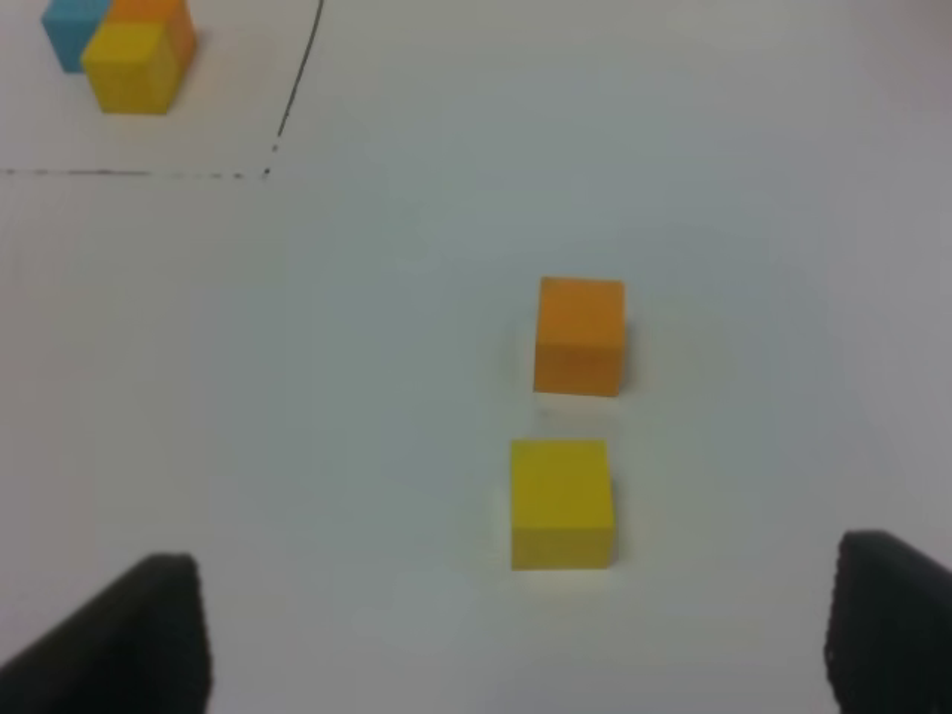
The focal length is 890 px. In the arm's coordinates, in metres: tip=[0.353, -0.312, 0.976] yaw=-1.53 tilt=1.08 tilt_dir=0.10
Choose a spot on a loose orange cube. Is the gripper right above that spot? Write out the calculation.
Loose orange cube: at (579, 336)
Where the gripper would land: below the image
Offset right in the image ≈ 0.025 m
Offset up in the image ≈ 0.210 m
Image right, in the arm's axes = (cos(yaw), sin(yaw)) = (cos(-1.53), sin(-1.53)) = (0.041, -0.999)
Image up, in the arm's axes = (-sin(yaw), cos(yaw)) = (0.999, 0.041)
Move = offset right × image right + offset up × image up = 0.025 × (0.041, -0.999) + 0.210 × (0.999, 0.041) = (0.211, -0.016) m
New position = tip + move = (0.353, -0.312) + (0.211, -0.016) = (0.564, -0.328) m
Distance to move = √(0.211² + (-0.016)²) = 0.212 m
Lined up (within 0.02 m)? 0.212 ≥ 0.02, so no
